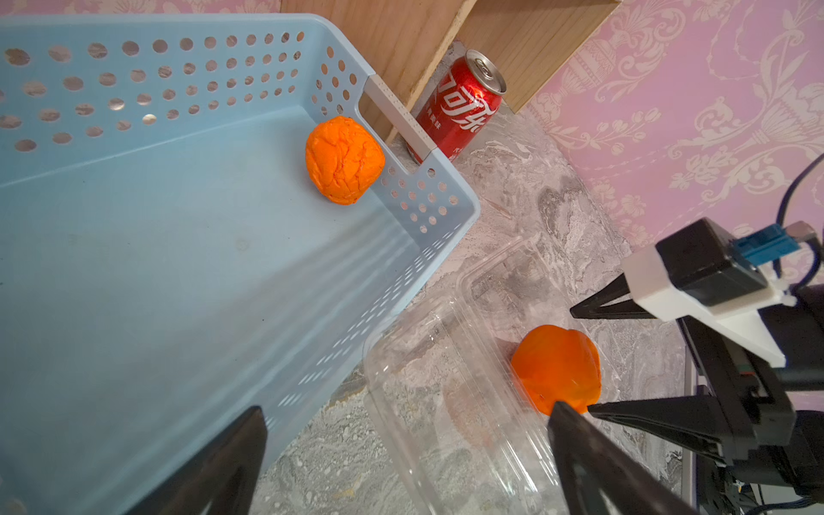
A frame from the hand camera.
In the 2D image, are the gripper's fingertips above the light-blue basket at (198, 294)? No.
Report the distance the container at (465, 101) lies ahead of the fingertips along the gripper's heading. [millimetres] 258 millimetres.
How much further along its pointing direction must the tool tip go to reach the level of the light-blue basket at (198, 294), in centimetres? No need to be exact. 10 centimetres.
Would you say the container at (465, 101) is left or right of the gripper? Right.
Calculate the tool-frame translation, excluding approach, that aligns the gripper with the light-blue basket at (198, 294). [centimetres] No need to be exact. 14 centimetres left, then 2 centimetres down.
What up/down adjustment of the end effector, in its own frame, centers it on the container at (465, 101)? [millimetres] 85 millimetres up.
